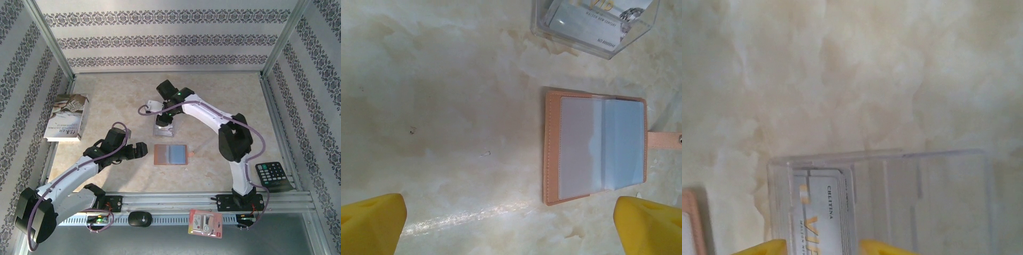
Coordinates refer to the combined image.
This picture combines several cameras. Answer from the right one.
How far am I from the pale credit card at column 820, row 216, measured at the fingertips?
2.5in.
